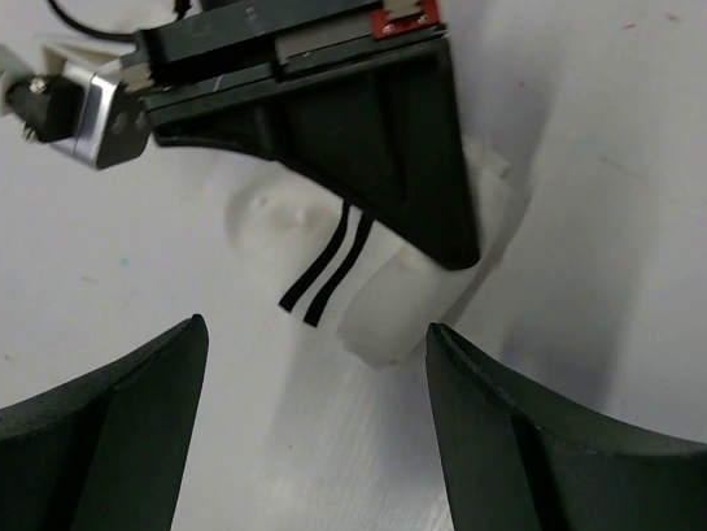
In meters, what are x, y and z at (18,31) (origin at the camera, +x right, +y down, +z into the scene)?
(-0.294, -0.205, 0.433)

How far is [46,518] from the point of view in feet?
0.218

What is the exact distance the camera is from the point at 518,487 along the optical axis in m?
0.076

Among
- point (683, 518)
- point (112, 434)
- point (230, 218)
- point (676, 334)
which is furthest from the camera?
point (230, 218)

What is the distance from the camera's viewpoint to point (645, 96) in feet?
0.630

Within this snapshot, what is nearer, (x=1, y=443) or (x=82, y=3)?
(x=1, y=443)

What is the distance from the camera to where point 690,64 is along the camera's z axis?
0.617 ft

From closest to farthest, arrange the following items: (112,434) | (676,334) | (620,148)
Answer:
(112,434) → (676,334) → (620,148)

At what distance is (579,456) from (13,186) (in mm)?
437

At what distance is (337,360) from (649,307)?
4.75 inches

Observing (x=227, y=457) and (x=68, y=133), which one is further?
(x=227, y=457)

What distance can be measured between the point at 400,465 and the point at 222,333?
110 mm

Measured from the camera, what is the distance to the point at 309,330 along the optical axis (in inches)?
9.15

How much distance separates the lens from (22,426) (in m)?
0.069

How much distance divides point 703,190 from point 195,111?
0.565ft

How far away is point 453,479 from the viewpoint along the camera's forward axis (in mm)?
116

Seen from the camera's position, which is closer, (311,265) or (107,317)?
(311,265)

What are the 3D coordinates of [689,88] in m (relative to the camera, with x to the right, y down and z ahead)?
(0.121, -0.063, 0.186)

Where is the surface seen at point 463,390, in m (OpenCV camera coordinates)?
(0.023, 0.026, 0.107)

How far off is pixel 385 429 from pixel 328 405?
28 mm

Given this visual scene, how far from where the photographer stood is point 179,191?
0.293 metres

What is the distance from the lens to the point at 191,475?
24.2 centimetres
